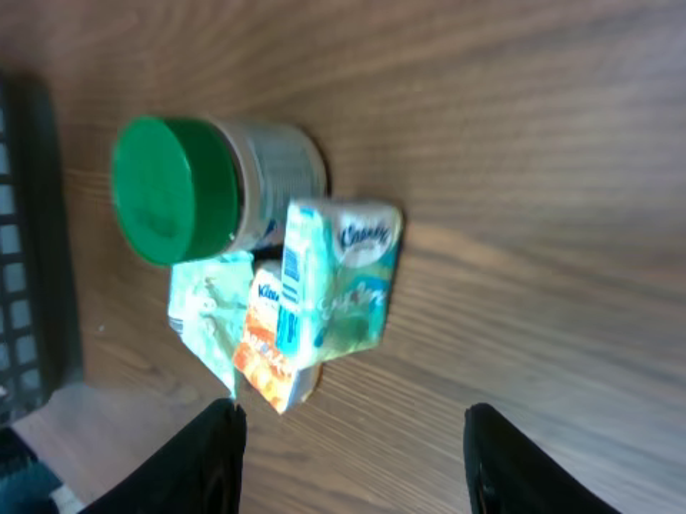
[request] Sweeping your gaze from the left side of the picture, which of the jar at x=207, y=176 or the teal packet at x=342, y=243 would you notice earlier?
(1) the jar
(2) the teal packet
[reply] (1)
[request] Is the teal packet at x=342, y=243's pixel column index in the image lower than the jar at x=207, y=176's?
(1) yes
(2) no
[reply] (2)
